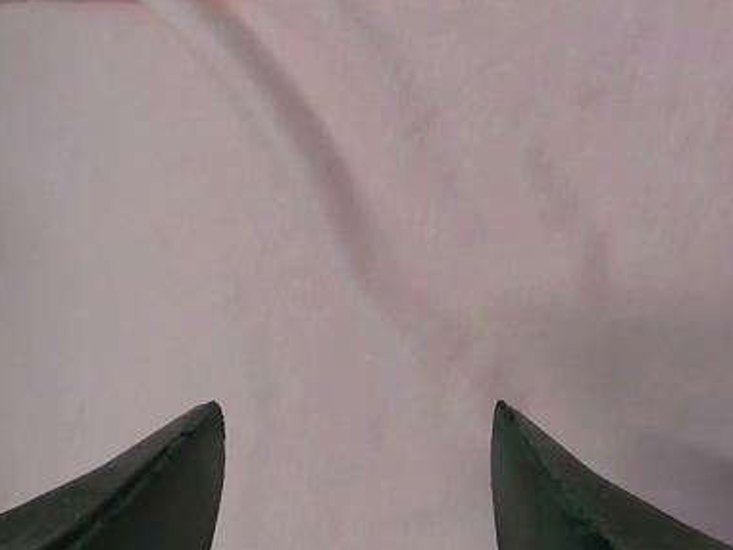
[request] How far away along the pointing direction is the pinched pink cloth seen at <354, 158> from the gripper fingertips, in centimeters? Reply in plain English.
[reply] The gripper's remaining advance to be level with the pinched pink cloth seen at <354, 158> is 10.4 centimeters.
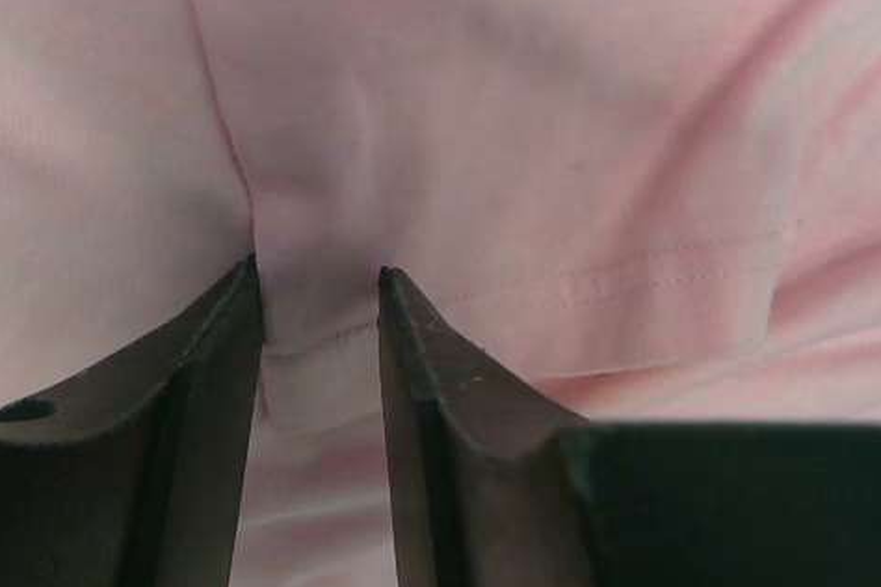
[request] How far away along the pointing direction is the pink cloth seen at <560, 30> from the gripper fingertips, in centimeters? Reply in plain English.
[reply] The gripper's remaining advance to be level with the pink cloth seen at <560, 30> is 4.3 centimeters.
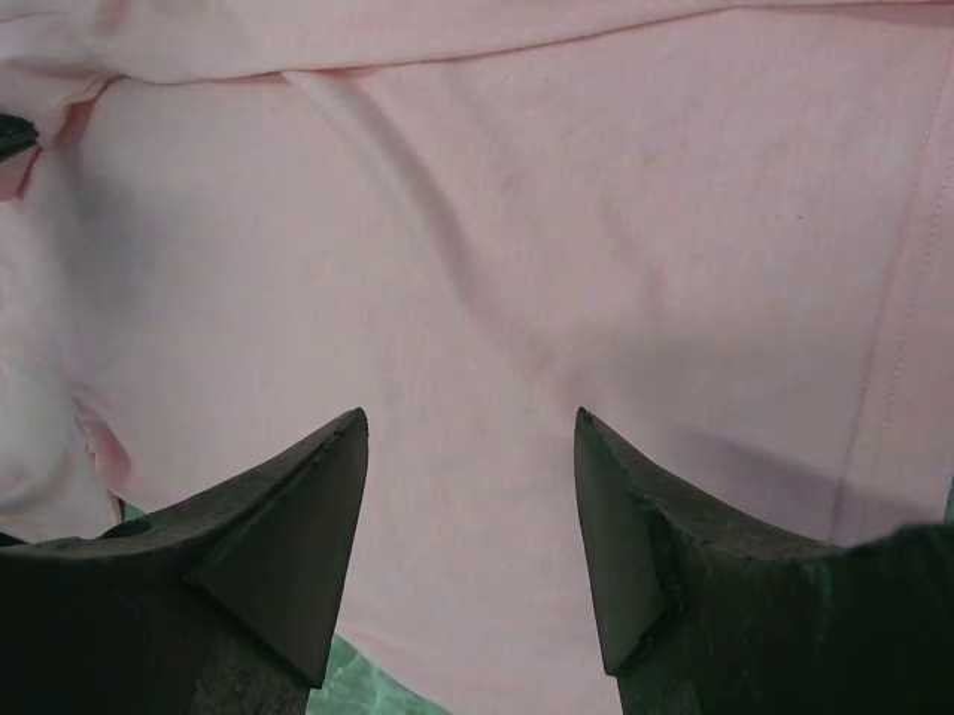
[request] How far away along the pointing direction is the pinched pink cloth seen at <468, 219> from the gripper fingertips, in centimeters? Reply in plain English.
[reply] The gripper's remaining advance to be level with the pinched pink cloth seen at <468, 219> is 9.7 centimeters.
